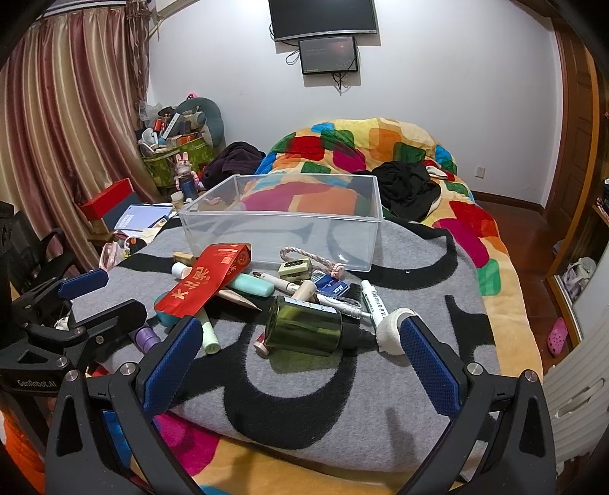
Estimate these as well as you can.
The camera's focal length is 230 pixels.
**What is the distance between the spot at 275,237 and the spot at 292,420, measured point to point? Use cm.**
About 20 centimeters apart.

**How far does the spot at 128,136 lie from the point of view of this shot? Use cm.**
140 centimeters, roughly.

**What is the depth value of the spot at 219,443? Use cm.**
13 centimeters.

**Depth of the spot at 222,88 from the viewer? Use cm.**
Roughly 154 centimeters from the viewpoint.

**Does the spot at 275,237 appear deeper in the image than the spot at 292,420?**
yes

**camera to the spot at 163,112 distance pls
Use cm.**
Estimated at 159 centimeters.

